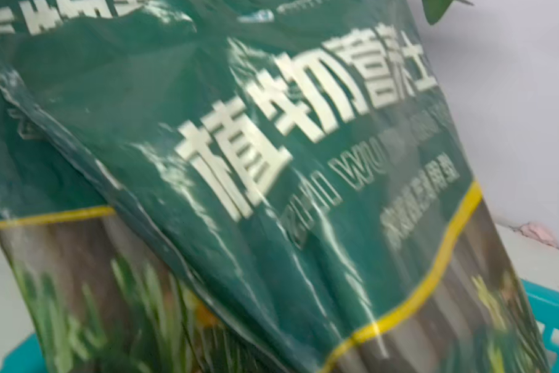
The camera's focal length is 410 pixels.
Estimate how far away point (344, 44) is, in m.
0.155
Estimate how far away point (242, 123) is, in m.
0.126
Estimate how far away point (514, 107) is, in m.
0.482
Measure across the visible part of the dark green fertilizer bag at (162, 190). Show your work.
Physical size: about 18.4 cm
Edges: (17, 281), (416, 34)
Size in the image = sqrt((416 - 17)^2 + (281 - 34)^2) = 469 px
